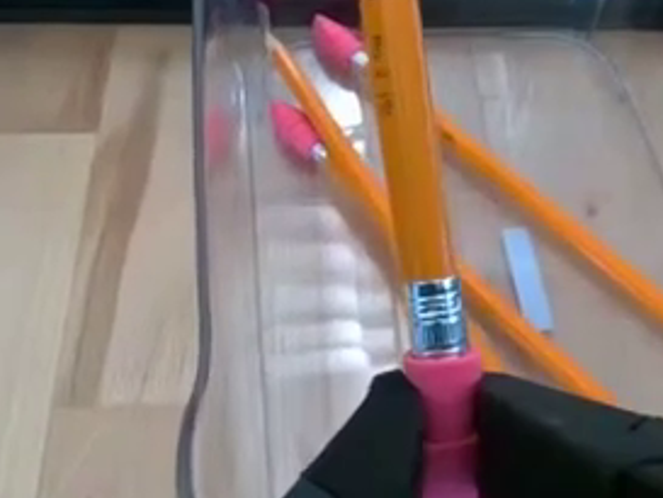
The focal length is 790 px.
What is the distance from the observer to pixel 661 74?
0.319 meters

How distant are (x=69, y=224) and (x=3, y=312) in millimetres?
37

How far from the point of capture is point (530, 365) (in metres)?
0.236

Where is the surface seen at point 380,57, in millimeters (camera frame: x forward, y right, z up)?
(103, 6, 25)

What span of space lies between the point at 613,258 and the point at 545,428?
0.645 ft

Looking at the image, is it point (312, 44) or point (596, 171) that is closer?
point (596, 171)

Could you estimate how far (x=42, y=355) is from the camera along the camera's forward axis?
0.793ft

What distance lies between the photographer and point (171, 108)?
304 mm

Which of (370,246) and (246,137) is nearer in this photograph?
(370,246)

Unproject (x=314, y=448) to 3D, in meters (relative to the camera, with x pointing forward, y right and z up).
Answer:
(0.225, -0.005, -0.057)

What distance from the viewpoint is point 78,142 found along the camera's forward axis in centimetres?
29.3

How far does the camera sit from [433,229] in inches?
4.06

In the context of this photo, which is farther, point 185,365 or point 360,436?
point 185,365

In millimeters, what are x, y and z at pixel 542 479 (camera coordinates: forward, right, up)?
(75, 21, -23)

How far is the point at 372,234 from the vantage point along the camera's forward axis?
0.270 metres

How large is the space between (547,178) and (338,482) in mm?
233

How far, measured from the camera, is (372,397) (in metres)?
0.097

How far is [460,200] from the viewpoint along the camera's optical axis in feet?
0.915

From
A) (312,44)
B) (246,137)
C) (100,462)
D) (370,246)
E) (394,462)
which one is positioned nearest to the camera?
(394,462)

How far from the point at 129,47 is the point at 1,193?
8.2 centimetres

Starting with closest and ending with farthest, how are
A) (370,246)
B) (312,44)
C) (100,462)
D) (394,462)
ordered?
(394,462), (100,462), (370,246), (312,44)

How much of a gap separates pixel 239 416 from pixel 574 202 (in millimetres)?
140

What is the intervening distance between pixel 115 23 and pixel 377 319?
173mm
